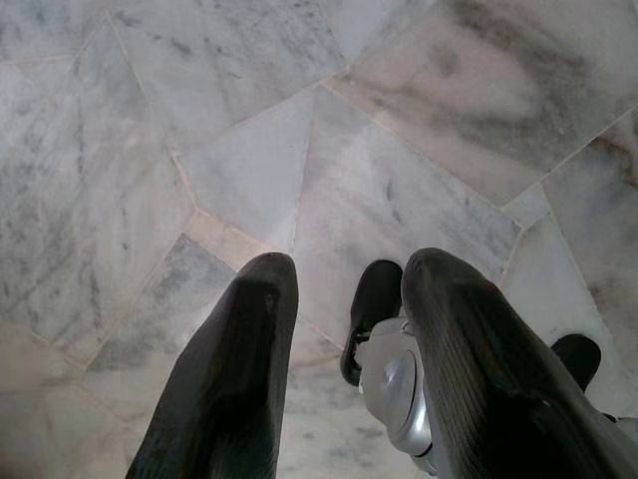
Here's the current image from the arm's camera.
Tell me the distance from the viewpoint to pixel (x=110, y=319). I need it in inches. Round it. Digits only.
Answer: 27
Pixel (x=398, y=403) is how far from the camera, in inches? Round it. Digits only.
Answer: 13
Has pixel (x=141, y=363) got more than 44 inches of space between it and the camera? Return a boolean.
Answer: false
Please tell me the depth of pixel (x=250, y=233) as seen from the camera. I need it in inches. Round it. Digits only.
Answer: 26
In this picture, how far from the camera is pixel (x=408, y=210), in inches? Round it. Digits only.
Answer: 26
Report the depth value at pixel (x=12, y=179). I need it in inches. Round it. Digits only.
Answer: 28
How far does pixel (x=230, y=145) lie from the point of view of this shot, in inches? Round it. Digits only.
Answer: 26
